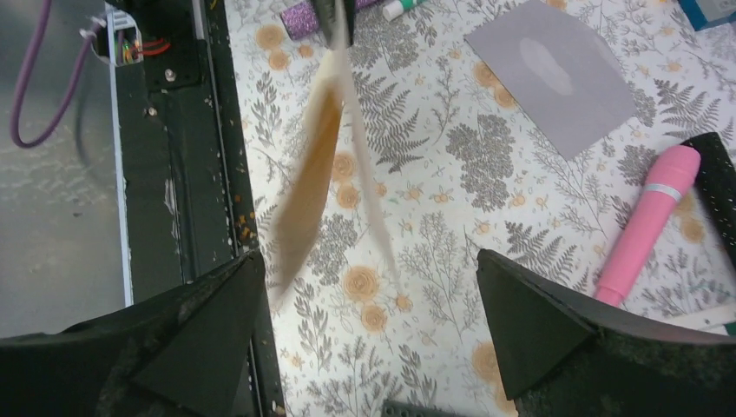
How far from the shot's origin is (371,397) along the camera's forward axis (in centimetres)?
41.1

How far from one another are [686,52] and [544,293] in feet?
2.07

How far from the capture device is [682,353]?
0.167 feet

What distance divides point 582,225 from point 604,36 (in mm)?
280

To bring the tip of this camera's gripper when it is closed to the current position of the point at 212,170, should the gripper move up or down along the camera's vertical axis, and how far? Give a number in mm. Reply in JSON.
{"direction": "up", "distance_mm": 71}

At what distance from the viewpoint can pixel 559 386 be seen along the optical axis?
84 mm

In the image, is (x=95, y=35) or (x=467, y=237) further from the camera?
(x=95, y=35)

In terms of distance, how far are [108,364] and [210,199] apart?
0.43 m

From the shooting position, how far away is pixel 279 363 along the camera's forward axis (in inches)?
16.46

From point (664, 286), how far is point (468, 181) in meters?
0.26

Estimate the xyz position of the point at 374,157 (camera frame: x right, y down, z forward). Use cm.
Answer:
(0.4, -7.0, 47.9)

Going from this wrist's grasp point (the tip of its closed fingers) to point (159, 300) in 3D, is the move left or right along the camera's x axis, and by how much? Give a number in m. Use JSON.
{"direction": "left", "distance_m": 0.053}

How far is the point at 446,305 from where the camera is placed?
1.429 ft

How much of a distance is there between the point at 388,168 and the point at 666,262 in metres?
0.36

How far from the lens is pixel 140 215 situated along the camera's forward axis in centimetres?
45.2

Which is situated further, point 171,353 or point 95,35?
point 95,35

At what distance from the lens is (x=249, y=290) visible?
13.2cm

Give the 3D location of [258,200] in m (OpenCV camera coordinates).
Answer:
(-0.140, -0.015, 0.462)

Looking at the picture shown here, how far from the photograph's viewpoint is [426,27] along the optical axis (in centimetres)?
52.5

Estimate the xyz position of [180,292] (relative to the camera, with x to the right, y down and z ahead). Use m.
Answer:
(-0.052, 0.021, 0.100)

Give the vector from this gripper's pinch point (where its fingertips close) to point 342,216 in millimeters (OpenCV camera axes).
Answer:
(-35, -14, 310)

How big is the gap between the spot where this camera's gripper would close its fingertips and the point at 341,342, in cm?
30.6

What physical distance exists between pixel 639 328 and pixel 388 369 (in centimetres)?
37.9

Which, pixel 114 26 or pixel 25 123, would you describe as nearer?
pixel 25 123

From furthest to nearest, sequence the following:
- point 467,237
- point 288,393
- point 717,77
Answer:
point 717,77 > point 467,237 > point 288,393

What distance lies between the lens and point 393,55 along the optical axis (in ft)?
1.68

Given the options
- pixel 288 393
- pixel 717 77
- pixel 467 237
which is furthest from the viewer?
pixel 717 77
